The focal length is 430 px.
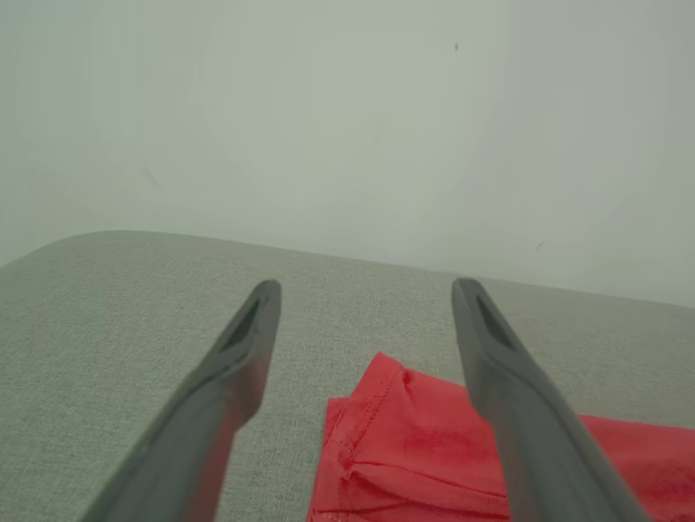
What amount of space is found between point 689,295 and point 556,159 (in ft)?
1.056

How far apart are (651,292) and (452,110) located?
0.422 m

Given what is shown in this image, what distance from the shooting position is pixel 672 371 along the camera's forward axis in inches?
13.20

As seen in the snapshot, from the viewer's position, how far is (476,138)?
1.880 ft

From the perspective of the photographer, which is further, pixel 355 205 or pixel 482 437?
pixel 355 205

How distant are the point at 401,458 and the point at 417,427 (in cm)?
2.0

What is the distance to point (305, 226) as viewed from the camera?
638 mm

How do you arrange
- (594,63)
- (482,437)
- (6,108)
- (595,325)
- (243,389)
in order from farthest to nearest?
(6,108) → (594,63) → (595,325) → (482,437) → (243,389)

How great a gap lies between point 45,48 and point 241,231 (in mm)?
344

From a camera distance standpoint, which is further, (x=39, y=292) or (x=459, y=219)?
(x=459, y=219)

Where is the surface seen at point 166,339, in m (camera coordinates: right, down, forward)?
(-0.130, 0.057, 0.307)

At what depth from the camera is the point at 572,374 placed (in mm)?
316

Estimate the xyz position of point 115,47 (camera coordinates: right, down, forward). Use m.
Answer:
(-0.299, -0.276, 0.562)

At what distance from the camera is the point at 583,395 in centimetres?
29.3

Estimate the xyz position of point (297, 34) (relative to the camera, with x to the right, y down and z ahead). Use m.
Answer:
(-0.062, -0.281, 0.541)

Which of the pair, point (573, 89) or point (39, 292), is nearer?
point (39, 292)

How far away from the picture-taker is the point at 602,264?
62.9 cm

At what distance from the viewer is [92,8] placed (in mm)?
545

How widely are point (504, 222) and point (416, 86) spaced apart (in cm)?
22.7

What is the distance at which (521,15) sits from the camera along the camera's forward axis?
0.513 meters

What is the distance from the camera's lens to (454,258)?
64.3cm

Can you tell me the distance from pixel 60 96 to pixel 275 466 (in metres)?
0.609

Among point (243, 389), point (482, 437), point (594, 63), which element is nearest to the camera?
point (243, 389)
